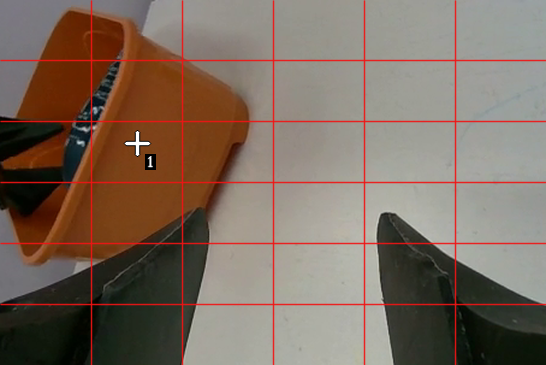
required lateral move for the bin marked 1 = left
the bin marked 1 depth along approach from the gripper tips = 23.0cm
